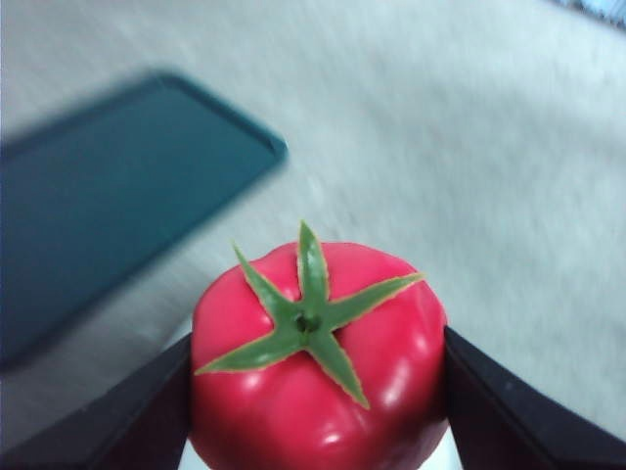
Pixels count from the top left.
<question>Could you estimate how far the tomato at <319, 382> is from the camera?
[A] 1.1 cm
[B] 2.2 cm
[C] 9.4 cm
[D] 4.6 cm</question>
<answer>C</answer>
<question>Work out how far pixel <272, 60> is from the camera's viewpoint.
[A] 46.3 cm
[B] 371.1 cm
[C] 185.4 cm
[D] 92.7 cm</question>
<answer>A</answer>
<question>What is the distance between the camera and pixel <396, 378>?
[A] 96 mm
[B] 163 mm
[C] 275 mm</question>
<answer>A</answer>
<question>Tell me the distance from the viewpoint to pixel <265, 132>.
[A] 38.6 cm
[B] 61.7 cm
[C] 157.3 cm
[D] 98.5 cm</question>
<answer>A</answer>
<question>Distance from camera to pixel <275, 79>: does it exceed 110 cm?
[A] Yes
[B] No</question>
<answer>B</answer>
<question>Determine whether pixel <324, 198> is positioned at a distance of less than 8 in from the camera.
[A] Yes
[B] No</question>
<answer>B</answer>
